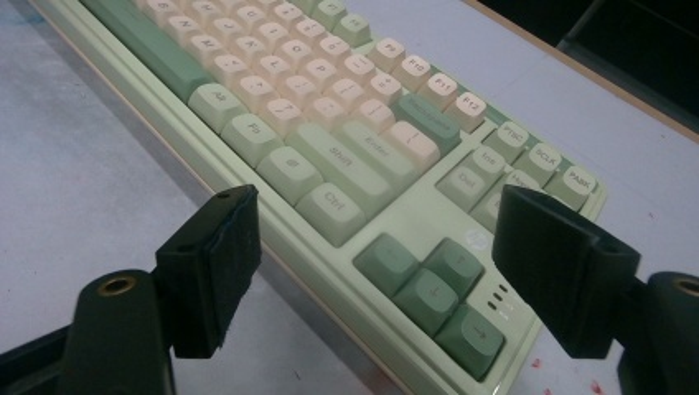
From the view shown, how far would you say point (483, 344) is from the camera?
11.5 centimetres

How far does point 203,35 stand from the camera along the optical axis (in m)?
0.179

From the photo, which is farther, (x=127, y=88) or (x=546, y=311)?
(x=127, y=88)

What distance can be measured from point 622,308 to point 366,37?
0.195m

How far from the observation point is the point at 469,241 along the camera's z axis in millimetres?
148

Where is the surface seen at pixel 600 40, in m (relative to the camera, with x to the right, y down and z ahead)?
(0.936, -0.585, 1.320)

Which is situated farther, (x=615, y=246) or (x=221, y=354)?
(x=221, y=354)

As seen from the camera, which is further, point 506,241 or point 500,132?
point 500,132

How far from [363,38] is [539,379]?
7.72 inches

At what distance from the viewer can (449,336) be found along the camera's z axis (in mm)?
117

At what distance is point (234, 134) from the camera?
0.481 ft

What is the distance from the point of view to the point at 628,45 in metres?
1.275

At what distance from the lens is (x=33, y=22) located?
19.4cm

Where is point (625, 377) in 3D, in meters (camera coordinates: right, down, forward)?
(0.050, 0.033, 0.064)

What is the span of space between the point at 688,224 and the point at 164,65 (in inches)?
13.43

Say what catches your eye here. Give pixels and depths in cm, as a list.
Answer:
- keyboard (330, 106): 16.8 cm

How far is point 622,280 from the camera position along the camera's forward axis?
0.068 metres
